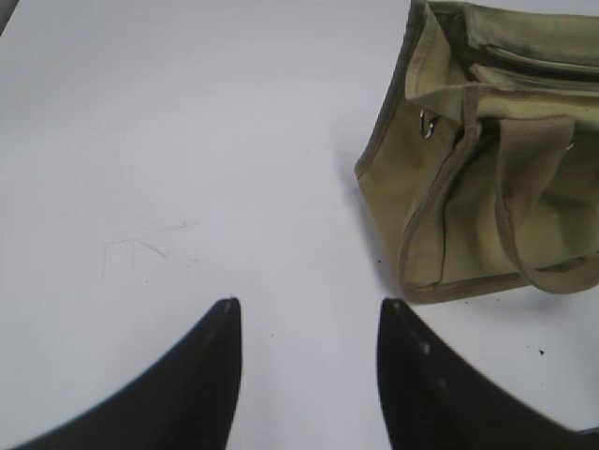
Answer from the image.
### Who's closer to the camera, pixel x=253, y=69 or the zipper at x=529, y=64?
The zipper at x=529, y=64 is nearer the lens.

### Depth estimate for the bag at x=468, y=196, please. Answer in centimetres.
34.5cm, roughly.

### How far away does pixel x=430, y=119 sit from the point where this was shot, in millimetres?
Roughly 319mm.

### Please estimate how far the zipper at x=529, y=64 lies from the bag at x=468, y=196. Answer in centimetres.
The distance is about 9.8cm.

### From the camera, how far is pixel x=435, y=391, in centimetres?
Roughly 7.7cm.

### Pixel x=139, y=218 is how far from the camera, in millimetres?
450mm.

